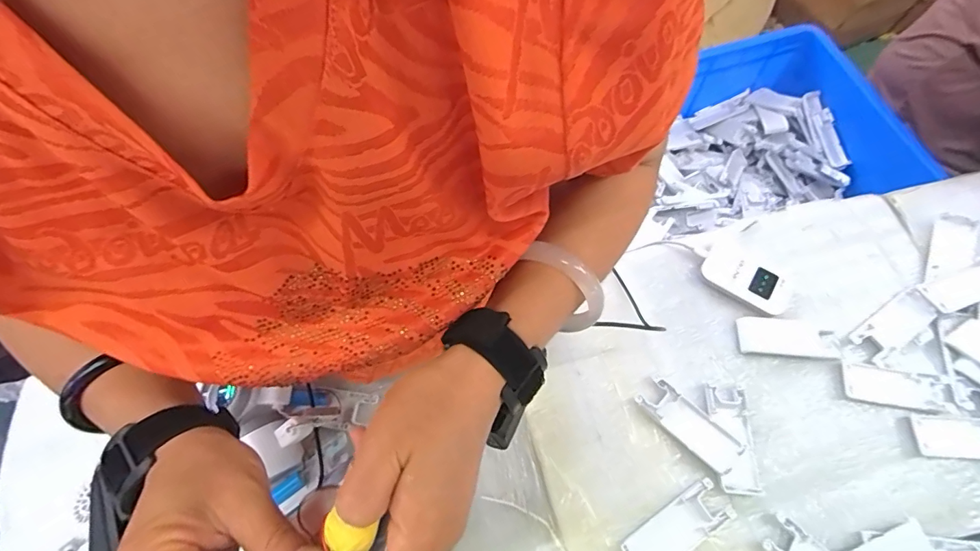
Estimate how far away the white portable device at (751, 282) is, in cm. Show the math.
Edge pixels: (708, 250), (788, 308)
True span ≈ 11.4 cm
Span in pixels = √((788 - 708)² + (308 - 250)²) = 99 px
Focal length ≈ 460 px
Distance = focal length · true span / span in pixels = 460 · 11.4 / 99 = 53.0 cm
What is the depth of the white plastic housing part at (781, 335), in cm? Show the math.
Edge pixels: (737, 336), (836, 343)
True span ≈ 11.0 cm
Span in pixels = √((836 - 737)² + (343 - 336)²) = 99 px
Distance = focal length · true span / span in pixels = 460 · 11.0 / 99 = 51.1 cm
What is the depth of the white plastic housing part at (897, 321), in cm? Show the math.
Edge pixels: (848, 352), (923, 294)
True span ≈ 10.5 cm
Span in pixels = √((923 - 848)² + (352 - 294)²) = 95 px
Distance = focal length · true span / span in pixels = 460 · 10.5 / 95 = 50.8 cm
